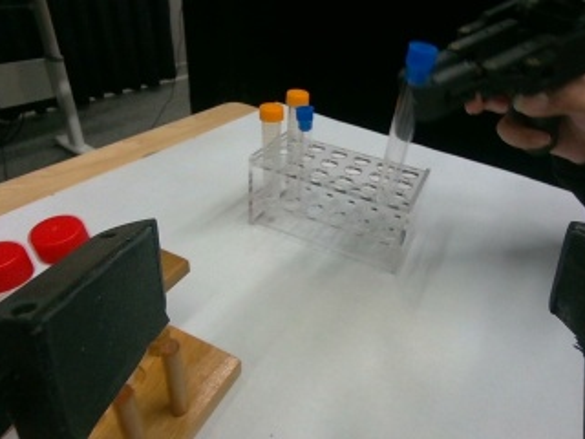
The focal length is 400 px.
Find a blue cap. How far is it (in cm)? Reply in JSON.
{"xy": [423, 52], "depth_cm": 22.0}
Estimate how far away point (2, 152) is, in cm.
166.9
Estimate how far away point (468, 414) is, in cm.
25.5
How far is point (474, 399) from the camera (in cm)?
26.4
